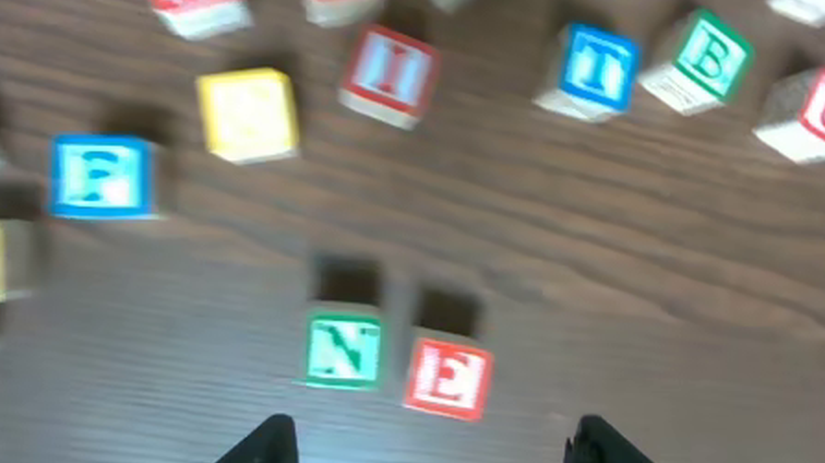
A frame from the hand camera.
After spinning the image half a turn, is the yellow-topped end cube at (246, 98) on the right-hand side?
yes

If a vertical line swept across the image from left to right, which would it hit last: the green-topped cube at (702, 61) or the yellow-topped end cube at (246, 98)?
the green-topped cube

